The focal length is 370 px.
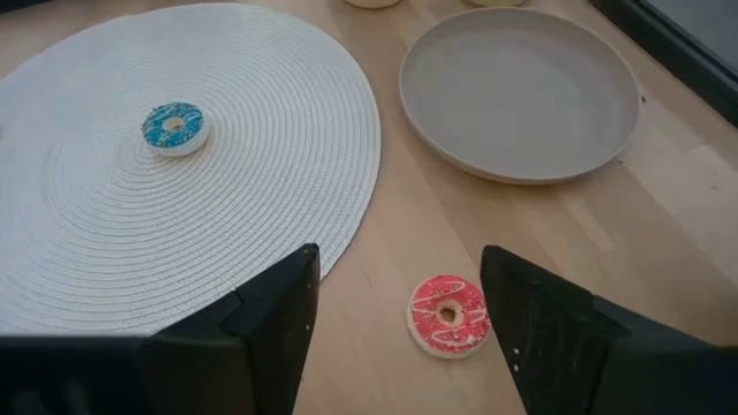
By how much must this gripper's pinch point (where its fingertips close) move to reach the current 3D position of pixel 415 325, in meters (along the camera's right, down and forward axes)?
(0.017, 0.050, 0.107)

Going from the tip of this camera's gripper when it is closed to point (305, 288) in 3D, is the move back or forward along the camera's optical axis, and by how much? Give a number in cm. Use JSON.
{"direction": "back", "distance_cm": 2.2}

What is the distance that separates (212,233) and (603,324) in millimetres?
252

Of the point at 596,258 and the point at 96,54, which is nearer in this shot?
the point at 596,258

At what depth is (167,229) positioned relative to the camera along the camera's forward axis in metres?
0.27

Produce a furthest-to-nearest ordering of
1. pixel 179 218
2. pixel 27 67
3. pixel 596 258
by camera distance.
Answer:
pixel 27 67
pixel 179 218
pixel 596 258

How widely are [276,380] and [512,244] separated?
21.5cm

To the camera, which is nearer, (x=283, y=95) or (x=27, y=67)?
(x=283, y=95)

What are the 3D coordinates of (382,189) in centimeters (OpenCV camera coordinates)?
(1.0, -1.3, 27.8)

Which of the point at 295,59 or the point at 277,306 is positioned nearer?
the point at 277,306

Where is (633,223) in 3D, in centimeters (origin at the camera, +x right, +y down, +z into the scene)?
(18.3, 1.1, 25.5)

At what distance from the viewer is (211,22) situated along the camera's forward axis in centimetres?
38.0

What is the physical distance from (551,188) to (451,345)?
5.54 inches

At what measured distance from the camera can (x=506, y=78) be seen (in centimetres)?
32.2

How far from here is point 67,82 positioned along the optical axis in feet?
1.14

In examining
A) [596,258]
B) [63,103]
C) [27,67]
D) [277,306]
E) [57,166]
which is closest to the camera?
[277,306]

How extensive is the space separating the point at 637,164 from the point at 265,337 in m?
0.31

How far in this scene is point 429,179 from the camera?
281mm

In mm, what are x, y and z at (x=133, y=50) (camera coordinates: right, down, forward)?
(-233, -156, 366)

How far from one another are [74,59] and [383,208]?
0.35 metres

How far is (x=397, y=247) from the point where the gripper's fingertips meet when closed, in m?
0.15

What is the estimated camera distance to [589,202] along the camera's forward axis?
0.27 metres

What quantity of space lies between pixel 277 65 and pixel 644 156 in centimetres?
31.5

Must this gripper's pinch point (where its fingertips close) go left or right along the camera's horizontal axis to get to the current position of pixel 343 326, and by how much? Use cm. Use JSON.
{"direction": "left", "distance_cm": 2.7}

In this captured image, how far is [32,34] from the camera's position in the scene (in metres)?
0.39

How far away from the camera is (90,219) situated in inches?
10.87

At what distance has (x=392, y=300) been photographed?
239 mm
